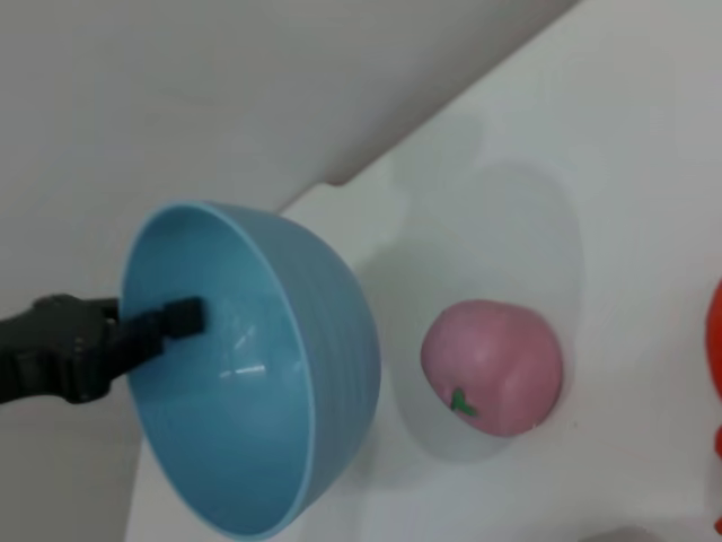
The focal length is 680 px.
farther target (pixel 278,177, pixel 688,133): pixel 278,177
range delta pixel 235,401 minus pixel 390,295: -0.061 meters
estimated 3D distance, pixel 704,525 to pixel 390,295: 0.240 meters
